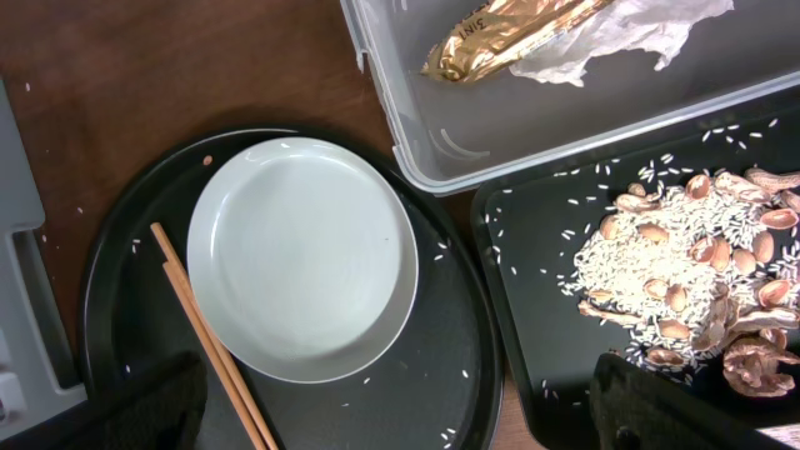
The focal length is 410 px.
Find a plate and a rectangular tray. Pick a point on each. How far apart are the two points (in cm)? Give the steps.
Plate: pixel (301, 251), depth ≈ 32.2 cm
Rectangular tray: pixel (481, 130), depth ≈ 28.9 cm
Offset in the image plane ≈ 16.2 cm
Depth offset = 32.2 − 28.9 = 3.3 cm
Straight-line distance = √(offset in the image plane² + depth offset²) = √(16.2² + 3.3²) = 16.5 cm
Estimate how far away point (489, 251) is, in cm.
29.3
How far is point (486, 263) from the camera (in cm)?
29.2
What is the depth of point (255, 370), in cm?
34.0
